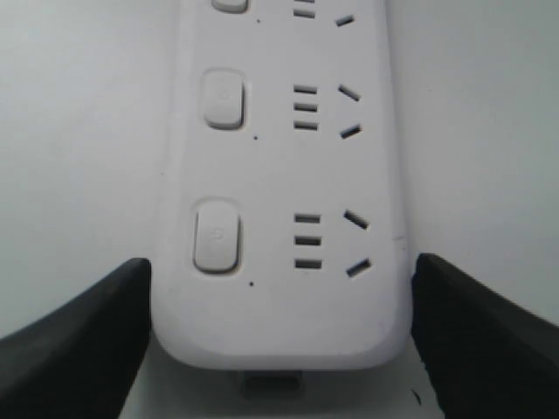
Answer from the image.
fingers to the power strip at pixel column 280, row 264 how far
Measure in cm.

1.3

